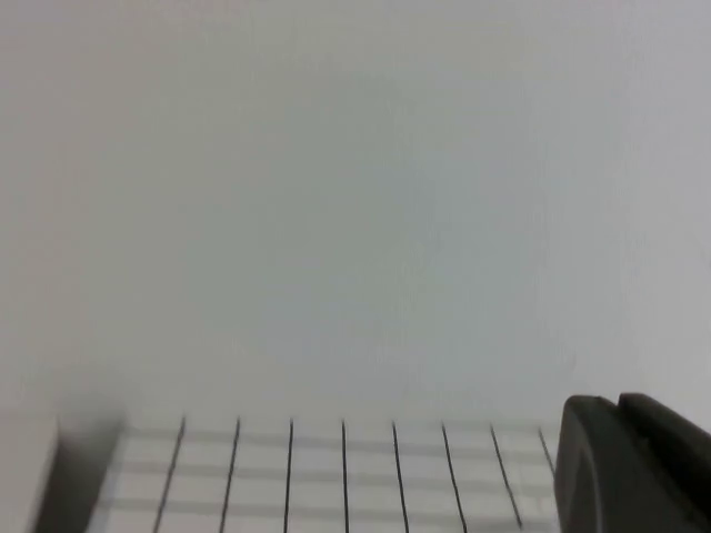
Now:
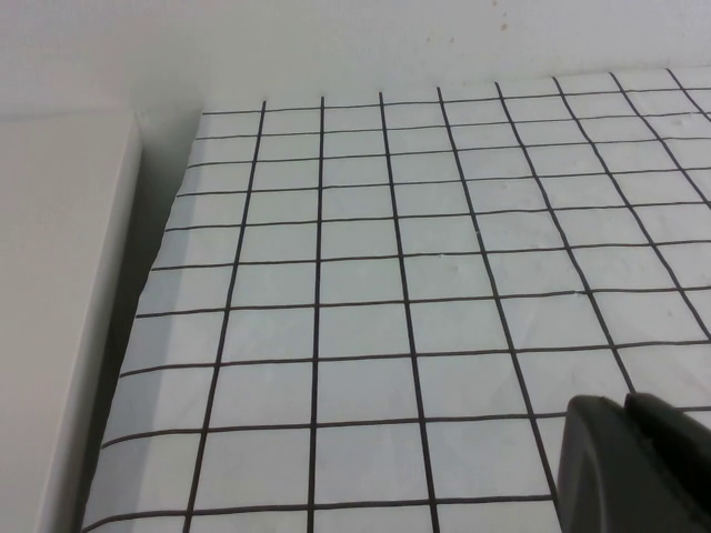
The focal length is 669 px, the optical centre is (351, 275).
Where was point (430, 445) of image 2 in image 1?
out of view
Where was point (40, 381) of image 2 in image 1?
out of view
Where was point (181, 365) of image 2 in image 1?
out of view
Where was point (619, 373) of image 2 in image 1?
out of view
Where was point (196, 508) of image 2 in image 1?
out of view
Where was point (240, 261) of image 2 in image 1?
out of view
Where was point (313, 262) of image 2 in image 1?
out of view
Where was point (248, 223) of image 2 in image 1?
out of view
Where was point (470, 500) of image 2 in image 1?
out of view
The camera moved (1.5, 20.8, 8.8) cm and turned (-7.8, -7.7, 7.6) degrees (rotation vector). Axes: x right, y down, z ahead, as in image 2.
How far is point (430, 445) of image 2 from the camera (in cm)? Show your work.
Match in image 1: out of view, so can't triangulate
Depth by eye ≈ 30.9 cm
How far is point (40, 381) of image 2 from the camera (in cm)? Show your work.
Match in image 1: out of view, so can't triangulate
Depth by eye ≈ 34.3 cm
